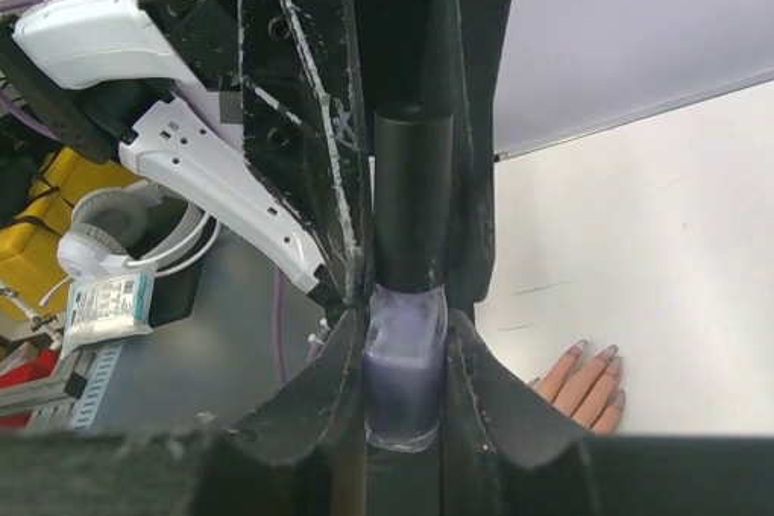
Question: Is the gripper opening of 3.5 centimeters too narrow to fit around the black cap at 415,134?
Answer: no

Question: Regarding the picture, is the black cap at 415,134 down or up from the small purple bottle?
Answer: up

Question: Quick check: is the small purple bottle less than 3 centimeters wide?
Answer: yes

